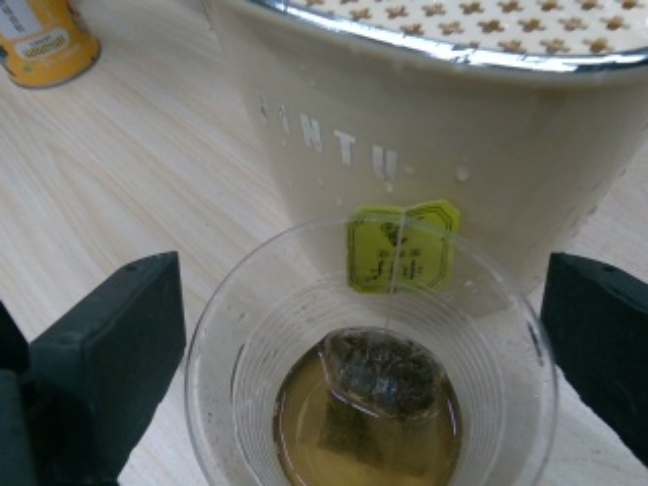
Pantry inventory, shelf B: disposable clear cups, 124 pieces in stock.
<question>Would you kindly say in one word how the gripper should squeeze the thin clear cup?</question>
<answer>Gently</answer>
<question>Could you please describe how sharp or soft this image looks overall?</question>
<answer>The image is somewhat soft and grainy, with fine details such as the small printing hard to read.</answer>
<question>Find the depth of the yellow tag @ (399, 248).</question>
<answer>I'd say 0.111 m.</answer>
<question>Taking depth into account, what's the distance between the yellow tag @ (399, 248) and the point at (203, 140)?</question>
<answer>I get 0.187 m.</answer>
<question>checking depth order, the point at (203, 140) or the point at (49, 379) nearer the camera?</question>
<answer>I'd say the point at (49, 379).</answer>
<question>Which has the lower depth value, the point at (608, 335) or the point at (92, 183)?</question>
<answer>The point at (608, 335) is closest.</answer>
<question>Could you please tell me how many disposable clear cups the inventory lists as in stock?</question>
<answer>124 pieces</answer>
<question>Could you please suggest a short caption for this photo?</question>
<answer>Gripper around a cup of tea</answer>
